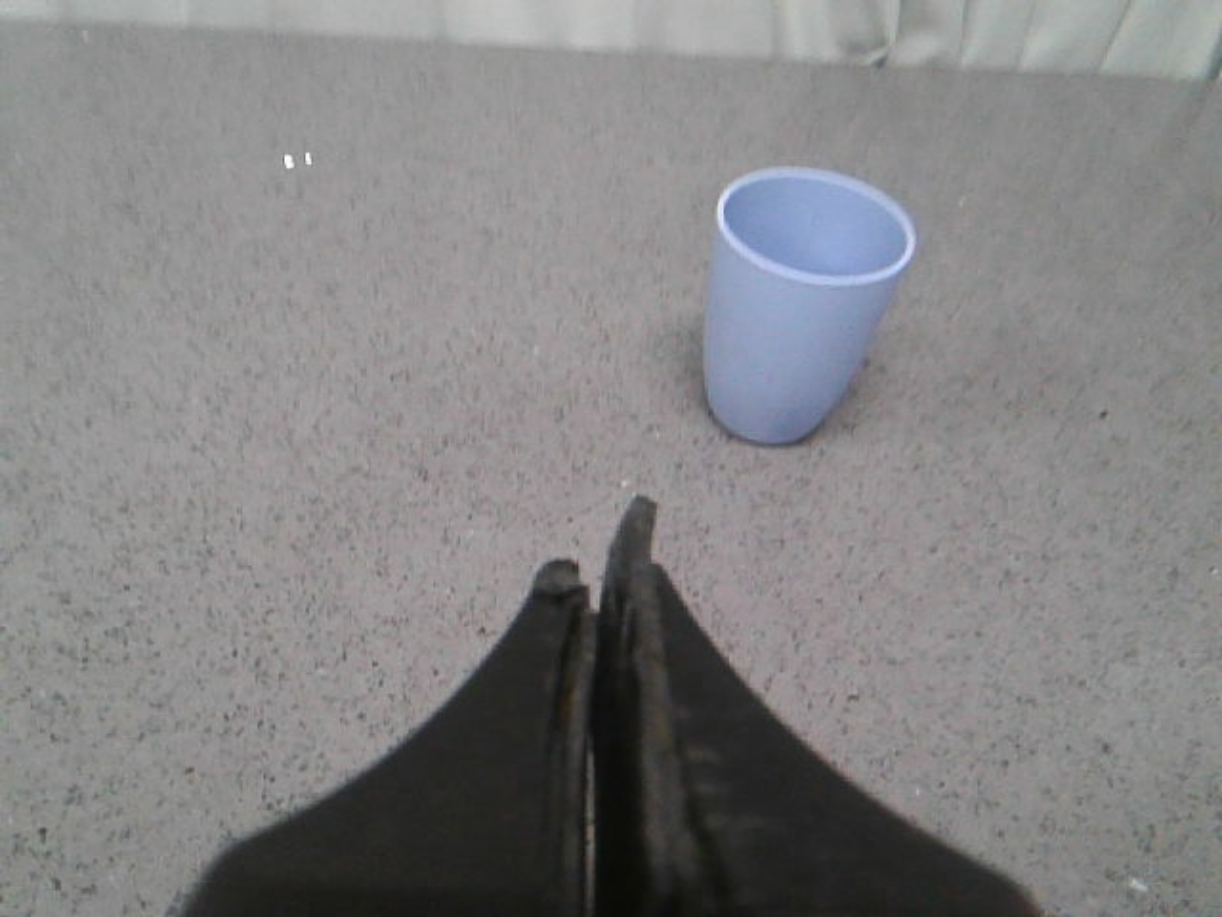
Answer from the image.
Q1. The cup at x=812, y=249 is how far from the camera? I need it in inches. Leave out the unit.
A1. 16.5

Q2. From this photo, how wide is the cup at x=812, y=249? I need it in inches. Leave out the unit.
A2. 2.7

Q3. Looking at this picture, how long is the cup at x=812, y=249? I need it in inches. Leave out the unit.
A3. 4.6

